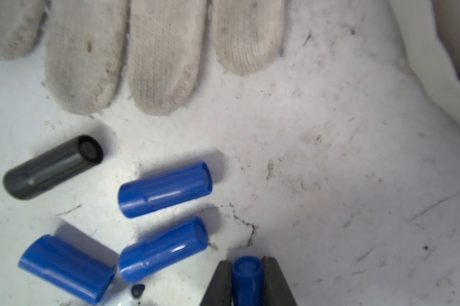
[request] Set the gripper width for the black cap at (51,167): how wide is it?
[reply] approximately 12 millimetres
